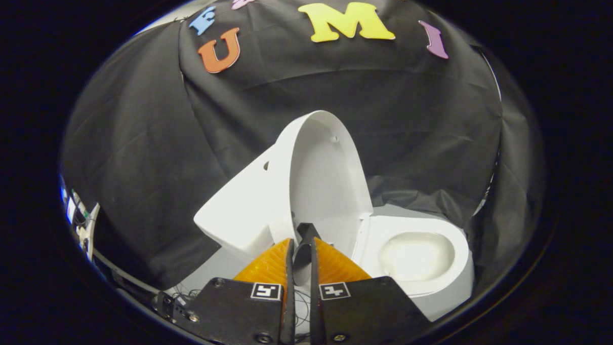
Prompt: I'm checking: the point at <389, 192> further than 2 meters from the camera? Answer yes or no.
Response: no

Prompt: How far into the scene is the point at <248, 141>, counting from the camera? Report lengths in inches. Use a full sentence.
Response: The distance between the lens and the point at <248, 141> is 38.8 inches.

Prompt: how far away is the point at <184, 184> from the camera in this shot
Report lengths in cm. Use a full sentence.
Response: From where the picture was taken, the point at <184, 184> is about 88.0 centimeters away.

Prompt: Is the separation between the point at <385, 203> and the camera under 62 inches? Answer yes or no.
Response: yes

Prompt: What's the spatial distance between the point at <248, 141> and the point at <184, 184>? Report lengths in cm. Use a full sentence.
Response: The distance separating the point at <248, 141> and the point at <184, 184> is roughly 57.6 centimeters.

